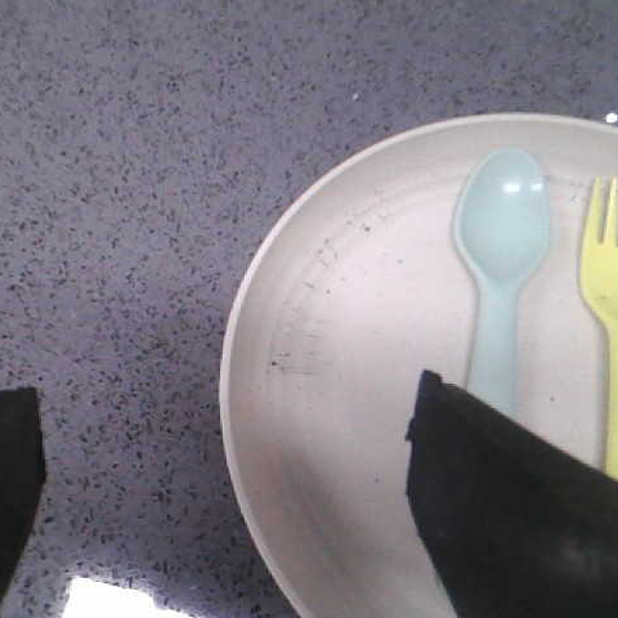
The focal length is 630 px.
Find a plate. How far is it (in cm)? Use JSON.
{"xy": [355, 299], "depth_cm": 23.8}
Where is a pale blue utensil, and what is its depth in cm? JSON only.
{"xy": [501, 215], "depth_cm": 23.2}
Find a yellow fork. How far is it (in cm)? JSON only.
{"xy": [608, 232], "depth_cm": 22.9}
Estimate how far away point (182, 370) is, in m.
0.24
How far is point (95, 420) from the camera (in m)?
0.23
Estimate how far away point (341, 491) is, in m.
0.21
